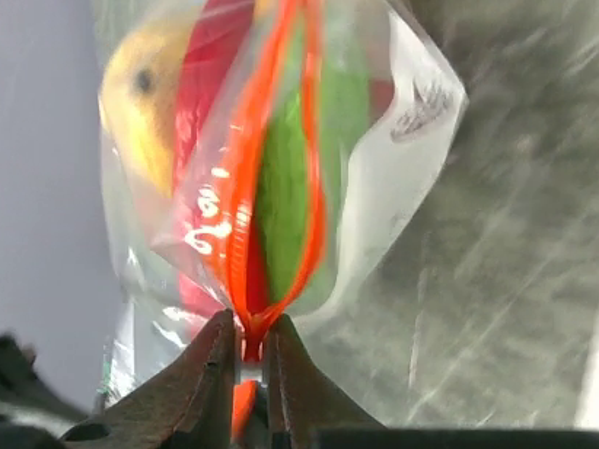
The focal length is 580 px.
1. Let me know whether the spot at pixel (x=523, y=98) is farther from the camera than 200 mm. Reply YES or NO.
YES
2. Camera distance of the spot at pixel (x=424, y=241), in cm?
30.3 cm
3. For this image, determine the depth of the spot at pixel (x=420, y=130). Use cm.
15.4 cm
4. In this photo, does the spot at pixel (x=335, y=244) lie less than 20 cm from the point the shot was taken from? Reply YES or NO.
YES
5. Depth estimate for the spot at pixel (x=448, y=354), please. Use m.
0.310 m
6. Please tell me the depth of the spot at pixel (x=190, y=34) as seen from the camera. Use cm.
16.7 cm
